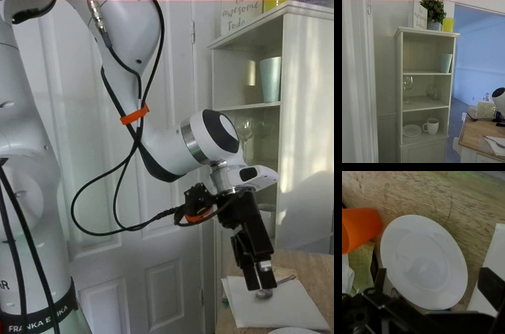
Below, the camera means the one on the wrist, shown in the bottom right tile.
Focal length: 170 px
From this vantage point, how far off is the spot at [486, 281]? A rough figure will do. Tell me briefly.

Estimated at 15 cm.

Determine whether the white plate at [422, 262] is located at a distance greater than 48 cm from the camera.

No

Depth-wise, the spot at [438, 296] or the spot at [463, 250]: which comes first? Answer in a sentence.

That would be the spot at [463, 250].

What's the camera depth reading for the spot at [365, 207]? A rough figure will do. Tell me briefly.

33 cm from the camera.

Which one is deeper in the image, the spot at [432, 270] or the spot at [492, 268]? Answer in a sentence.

That's the spot at [432, 270].

